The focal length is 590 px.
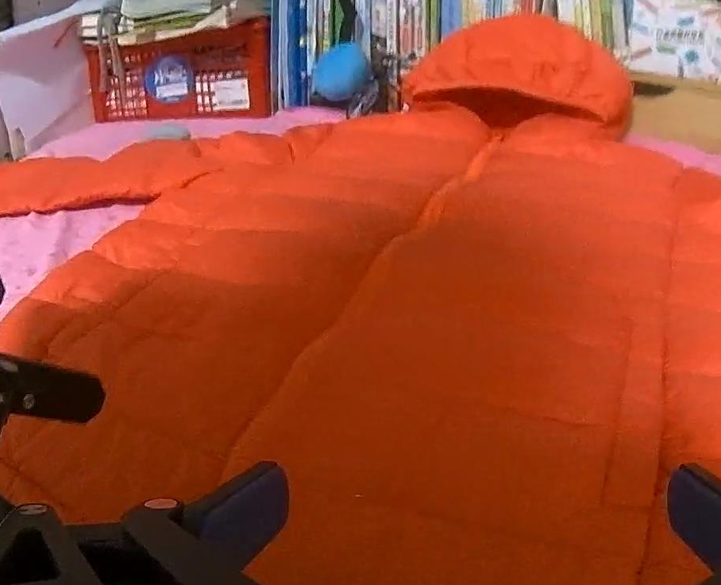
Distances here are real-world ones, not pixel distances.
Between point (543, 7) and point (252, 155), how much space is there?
15.34 inches

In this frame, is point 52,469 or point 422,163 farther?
point 422,163

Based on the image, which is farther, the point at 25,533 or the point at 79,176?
the point at 79,176

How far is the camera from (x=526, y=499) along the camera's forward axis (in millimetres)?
192

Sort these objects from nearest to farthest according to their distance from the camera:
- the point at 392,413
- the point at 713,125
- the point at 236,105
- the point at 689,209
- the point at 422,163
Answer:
the point at 392,413
the point at 689,209
the point at 422,163
the point at 713,125
the point at 236,105

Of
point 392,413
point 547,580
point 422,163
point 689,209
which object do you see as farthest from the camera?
point 422,163

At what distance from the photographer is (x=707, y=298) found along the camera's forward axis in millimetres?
286

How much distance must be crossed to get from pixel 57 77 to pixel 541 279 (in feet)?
2.851

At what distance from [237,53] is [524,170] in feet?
1.620

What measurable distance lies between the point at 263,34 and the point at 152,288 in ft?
1.745

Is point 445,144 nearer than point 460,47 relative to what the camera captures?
Yes

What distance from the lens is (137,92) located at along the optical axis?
87.5cm

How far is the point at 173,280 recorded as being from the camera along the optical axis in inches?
13.64

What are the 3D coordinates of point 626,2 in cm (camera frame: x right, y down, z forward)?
(30.5, -36.2, 61.6)

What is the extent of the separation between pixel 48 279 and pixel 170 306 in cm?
11.7

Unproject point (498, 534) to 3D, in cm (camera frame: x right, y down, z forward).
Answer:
(4.4, 8.0, 18.3)

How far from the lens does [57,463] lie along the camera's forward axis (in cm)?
24.1

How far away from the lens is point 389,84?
0.748m

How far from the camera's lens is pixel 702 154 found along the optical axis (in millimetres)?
579

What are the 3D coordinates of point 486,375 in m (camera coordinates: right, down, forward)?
(0.053, 0.035, 0.249)

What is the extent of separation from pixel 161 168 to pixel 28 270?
15.2 centimetres

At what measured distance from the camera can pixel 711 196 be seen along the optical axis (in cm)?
40.0

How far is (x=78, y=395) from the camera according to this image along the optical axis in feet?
0.622
